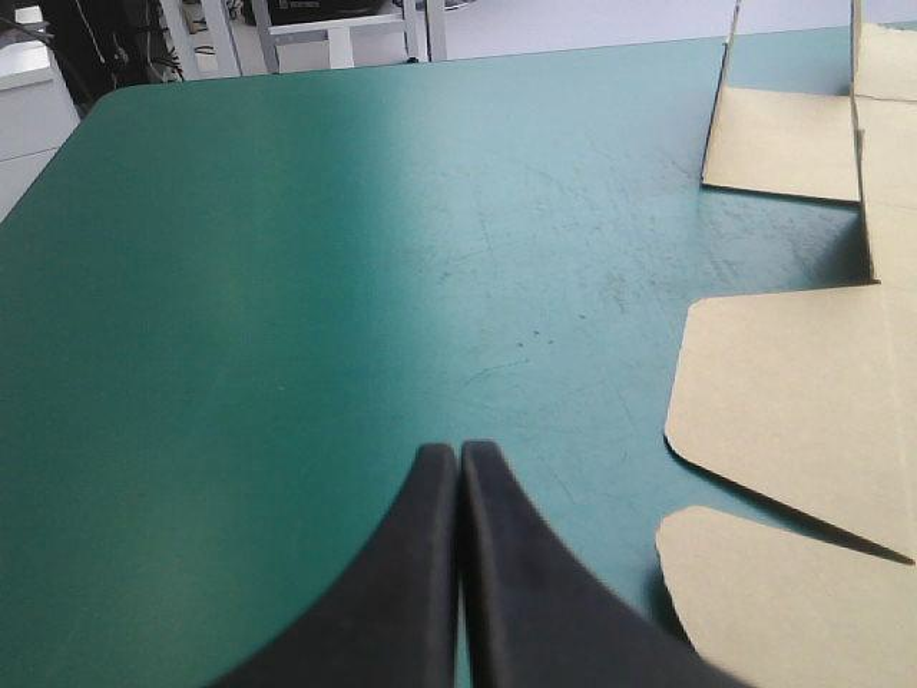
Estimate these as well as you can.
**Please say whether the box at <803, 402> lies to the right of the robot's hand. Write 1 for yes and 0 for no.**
1

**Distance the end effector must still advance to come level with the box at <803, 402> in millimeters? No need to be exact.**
206mm

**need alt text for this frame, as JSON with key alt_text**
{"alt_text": "Wrist-camera view of a mostly clear green tabletop, with tan cardboard flaps along the right side and dark gripper fingers at the bottom."}

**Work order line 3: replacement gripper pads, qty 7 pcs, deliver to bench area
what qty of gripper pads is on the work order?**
7 pcs

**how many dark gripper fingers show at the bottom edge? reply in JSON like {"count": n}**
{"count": 2}

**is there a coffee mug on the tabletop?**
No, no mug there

